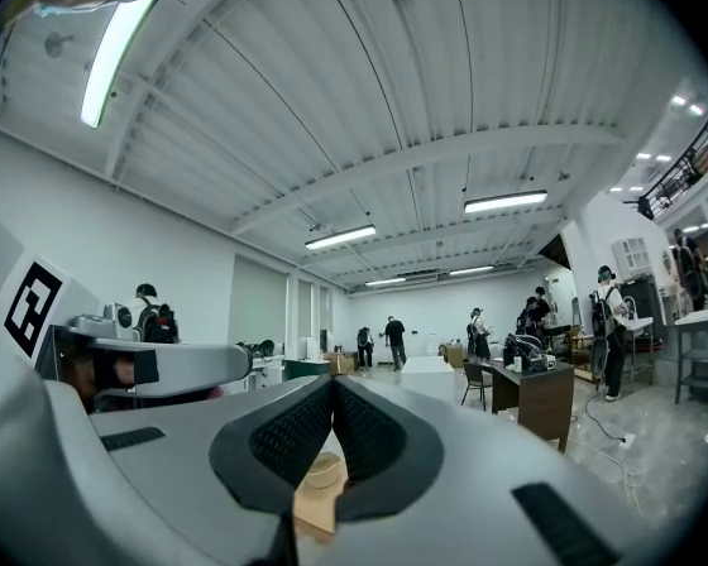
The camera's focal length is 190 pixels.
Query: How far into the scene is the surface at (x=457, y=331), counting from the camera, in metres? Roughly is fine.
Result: 4.82 m.
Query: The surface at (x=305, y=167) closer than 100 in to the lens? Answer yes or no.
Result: Yes.
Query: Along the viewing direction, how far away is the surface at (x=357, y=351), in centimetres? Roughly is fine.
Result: 529 cm.
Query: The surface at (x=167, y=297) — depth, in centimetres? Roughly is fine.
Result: 177 cm.
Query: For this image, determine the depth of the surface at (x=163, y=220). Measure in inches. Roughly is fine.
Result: 68 in.
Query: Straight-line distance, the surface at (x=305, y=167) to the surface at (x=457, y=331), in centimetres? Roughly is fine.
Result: 514 cm.
